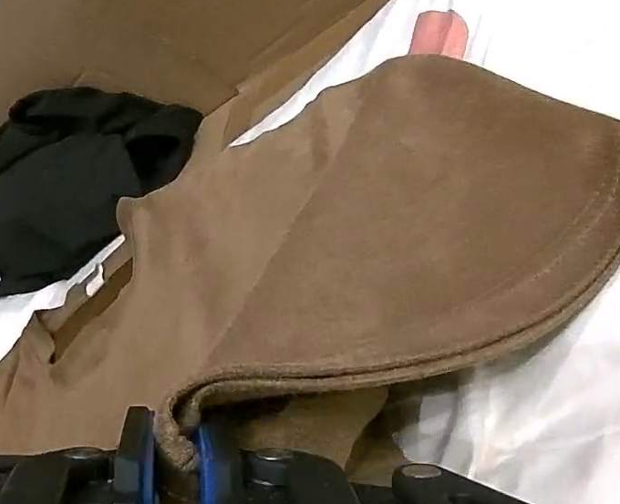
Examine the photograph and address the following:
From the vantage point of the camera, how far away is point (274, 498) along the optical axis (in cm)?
9.3

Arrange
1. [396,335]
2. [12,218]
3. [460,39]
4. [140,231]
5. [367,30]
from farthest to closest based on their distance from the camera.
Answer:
[12,218]
[140,231]
[367,30]
[460,39]
[396,335]

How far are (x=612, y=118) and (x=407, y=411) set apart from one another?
0.352ft

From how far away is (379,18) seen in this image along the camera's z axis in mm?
351

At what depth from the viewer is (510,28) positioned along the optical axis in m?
0.252

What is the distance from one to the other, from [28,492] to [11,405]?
51.9 cm

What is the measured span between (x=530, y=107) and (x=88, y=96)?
491 millimetres

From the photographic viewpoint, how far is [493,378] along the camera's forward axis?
0.620ft

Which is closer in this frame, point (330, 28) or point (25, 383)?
point (330, 28)

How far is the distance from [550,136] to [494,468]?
0.320 feet

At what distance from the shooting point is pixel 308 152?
0.316 m

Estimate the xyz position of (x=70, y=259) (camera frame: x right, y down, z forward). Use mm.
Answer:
(-215, 6, 584)

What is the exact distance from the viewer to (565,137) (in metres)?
0.190

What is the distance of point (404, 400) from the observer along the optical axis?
0.204 meters

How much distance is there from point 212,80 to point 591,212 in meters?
0.439

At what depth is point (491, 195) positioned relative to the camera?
19.8cm

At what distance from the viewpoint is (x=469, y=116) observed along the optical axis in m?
0.221

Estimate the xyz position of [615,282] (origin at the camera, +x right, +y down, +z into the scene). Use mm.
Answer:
(84, 8, 171)

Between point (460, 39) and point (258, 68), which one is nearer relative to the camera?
point (460, 39)

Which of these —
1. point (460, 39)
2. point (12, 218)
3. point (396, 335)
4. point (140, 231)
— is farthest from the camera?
point (12, 218)

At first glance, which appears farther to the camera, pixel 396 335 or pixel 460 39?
pixel 460 39

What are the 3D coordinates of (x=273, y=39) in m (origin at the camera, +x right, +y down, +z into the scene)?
(-0.024, -0.159, 0.491)
